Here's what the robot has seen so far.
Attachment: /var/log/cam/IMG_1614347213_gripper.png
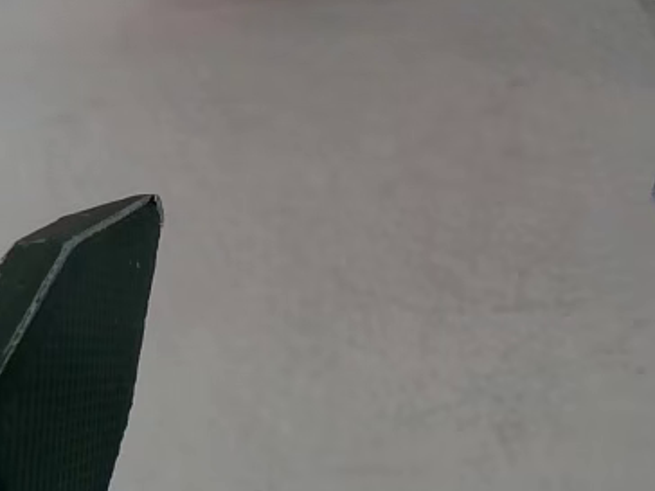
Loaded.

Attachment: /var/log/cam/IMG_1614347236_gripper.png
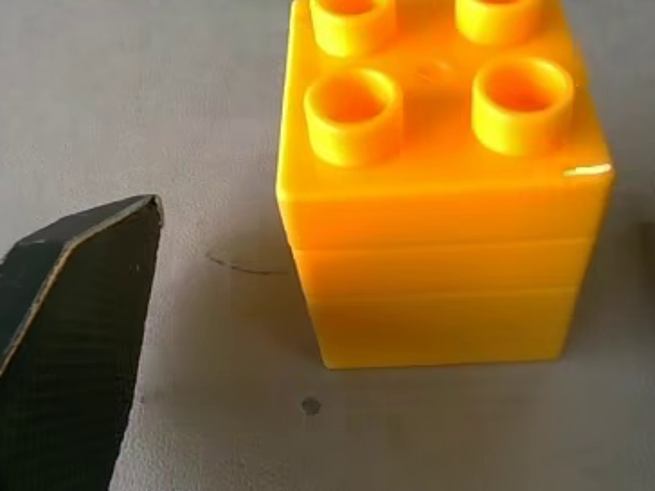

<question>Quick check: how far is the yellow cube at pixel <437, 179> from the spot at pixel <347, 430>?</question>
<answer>The straight-line distance between the yellow cube at pixel <437, 179> and the spot at pixel <347, 430> is 1.5 inches.</answer>
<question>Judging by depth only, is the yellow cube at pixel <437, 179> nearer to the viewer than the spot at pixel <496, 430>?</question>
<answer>Yes.</answer>
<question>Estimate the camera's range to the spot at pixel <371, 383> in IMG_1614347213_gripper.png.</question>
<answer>From where the picture was taken, the spot at pixel <371, 383> in IMG_1614347213_gripper.png is about 8.2 inches away.</answer>
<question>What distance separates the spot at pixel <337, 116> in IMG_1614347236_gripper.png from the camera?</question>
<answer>The depth of the spot at pixel <337, 116> in IMG_1614347236_gripper.png is 2.9 inches.</answer>
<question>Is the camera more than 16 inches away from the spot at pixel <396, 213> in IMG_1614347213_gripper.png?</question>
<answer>No.</answer>
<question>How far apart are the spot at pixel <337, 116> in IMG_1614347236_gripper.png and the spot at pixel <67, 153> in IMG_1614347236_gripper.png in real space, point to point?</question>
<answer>Between the spot at pixel <337, 116> in IMG_1614347236_gripper.png and the spot at pixel <67, 153> in IMG_1614347236_gripper.png, the distance is 2.6 inches.</answer>
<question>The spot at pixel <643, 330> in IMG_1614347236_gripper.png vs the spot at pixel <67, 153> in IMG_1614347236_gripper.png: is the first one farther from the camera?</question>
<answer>No.</answer>
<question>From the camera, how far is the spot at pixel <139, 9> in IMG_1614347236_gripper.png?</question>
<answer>Relative to the camera, the spot at pixel <139, 9> in IMG_1614347236_gripper.png sits at a depth of 5.6 inches.</answer>
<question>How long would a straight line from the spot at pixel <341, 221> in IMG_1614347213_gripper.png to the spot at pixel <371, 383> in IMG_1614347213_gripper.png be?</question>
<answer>The distance separating the spot at pixel <341, 221> in IMG_1614347213_gripper.png and the spot at pixel <371, 383> in IMG_1614347213_gripper.png is roughly 2.5 inches.</answer>
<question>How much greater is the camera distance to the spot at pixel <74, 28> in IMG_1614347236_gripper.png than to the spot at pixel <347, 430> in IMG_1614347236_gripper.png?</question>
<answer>The distance from the camera to the spot at pixel <74, 28> in IMG_1614347236_gripper.png exceeds that to the spot at pixel <347, 430> in IMG_1614347236_gripper.png by 1.9 inches.</answer>
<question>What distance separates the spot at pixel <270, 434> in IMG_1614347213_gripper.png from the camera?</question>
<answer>The spot at pixel <270, 434> in IMG_1614347213_gripper.png appears at a camera distance of 7.9 inches.</answer>
